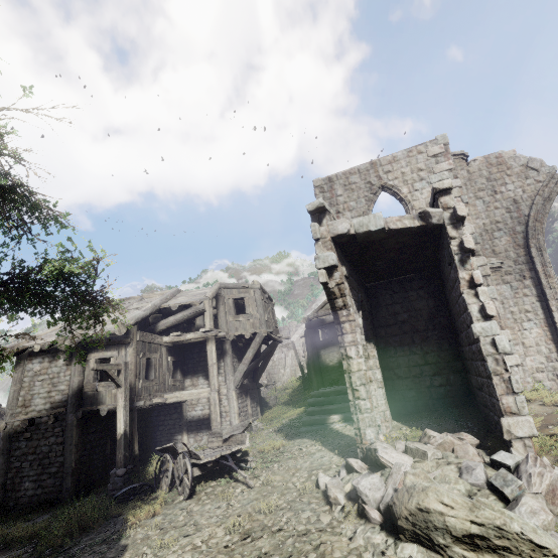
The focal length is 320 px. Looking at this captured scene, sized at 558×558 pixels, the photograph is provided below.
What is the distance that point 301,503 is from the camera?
21.8 feet

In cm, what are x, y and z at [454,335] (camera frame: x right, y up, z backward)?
(654, -213, -1155)

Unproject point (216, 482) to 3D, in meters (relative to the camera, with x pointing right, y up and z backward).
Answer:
(-1.84, -6.05, -9.40)

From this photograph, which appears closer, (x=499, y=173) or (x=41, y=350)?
(x=499, y=173)

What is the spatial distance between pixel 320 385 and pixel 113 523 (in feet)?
56.3

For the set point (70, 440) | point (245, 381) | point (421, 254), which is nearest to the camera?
point (421, 254)

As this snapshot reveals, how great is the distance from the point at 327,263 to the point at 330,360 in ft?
58.4

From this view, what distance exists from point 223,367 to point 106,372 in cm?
697

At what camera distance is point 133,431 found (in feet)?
40.9

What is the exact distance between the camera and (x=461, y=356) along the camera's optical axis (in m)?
10.7

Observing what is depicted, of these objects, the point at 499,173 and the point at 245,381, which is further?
the point at 245,381

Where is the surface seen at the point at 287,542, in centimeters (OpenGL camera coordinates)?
(15, -450, -532)

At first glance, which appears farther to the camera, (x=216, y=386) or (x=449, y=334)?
(x=216, y=386)

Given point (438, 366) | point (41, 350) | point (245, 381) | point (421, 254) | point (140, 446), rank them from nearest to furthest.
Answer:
point (421, 254) → point (438, 366) → point (41, 350) → point (140, 446) → point (245, 381)

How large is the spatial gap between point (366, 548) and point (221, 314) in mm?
14412

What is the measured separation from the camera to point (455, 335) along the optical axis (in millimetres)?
11241

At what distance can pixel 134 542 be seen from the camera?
22.2 feet

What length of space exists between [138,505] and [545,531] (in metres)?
9.12

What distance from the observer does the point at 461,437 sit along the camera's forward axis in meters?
7.00

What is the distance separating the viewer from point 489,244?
40.0 feet

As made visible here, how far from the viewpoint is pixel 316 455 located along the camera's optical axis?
9543mm

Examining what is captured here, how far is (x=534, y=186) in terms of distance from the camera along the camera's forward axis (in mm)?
12126

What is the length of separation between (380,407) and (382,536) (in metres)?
5.88
